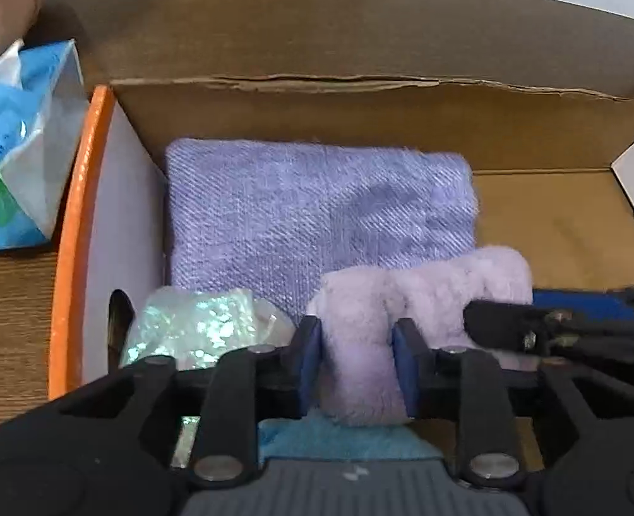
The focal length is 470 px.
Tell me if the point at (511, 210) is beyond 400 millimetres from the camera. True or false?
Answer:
False
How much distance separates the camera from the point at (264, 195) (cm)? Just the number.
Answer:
19.3
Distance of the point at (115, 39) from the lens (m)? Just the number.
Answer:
0.296
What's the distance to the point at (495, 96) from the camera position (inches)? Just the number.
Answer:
8.3
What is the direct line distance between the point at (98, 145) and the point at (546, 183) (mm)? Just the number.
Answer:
251
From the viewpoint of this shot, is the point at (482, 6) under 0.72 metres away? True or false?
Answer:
True
